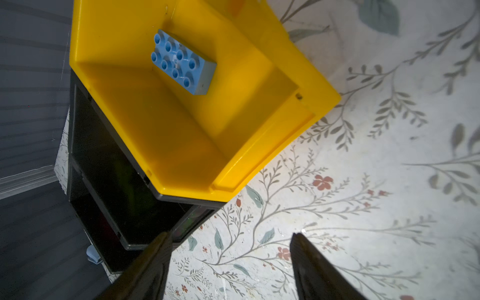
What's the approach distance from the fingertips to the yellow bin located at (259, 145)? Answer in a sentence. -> In the pointing direction, the distance still to close between the jaws and the yellow bin located at (259, 145) is 0.045 meters.
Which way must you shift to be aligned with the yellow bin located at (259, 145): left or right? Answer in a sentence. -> In this image, the yellow bin located at (259, 145) sits on the gripper's right.
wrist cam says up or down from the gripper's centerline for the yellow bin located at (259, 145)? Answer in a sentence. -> In the wrist camera image, pointing straight at the yellow bin located at (259, 145) requires the gripper to move up.
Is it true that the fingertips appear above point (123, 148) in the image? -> No.
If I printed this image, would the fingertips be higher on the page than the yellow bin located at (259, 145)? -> No.
